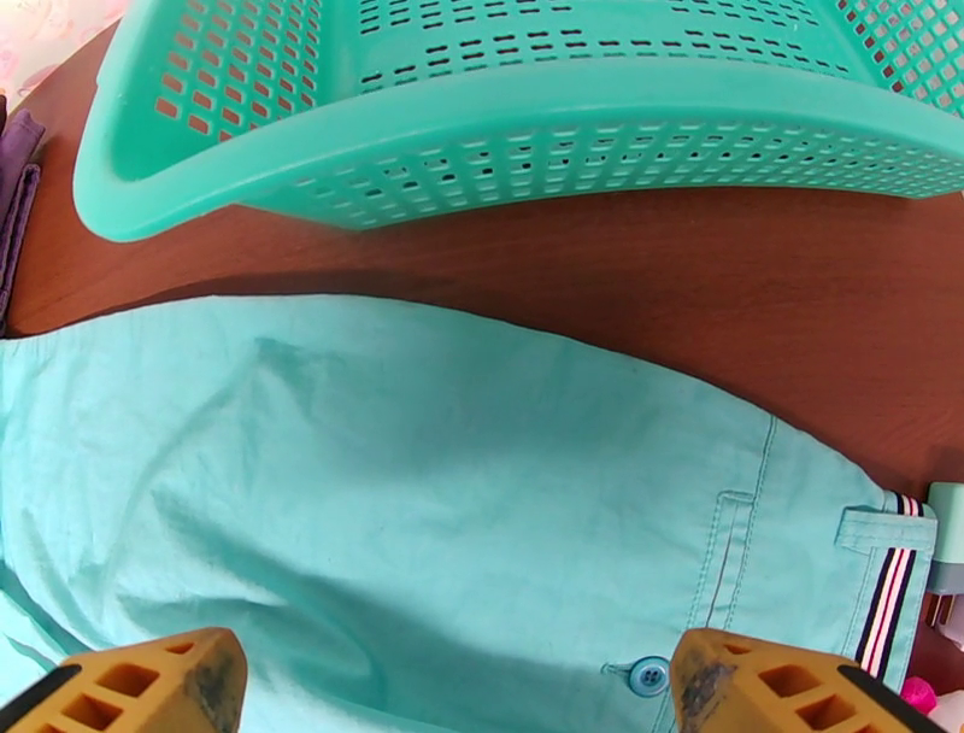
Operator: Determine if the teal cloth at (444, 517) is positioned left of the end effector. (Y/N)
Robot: Y
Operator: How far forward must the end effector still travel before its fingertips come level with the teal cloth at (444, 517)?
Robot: 69 mm
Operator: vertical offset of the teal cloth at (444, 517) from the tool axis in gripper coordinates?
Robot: 23 mm down
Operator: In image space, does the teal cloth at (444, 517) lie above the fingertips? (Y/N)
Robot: Y
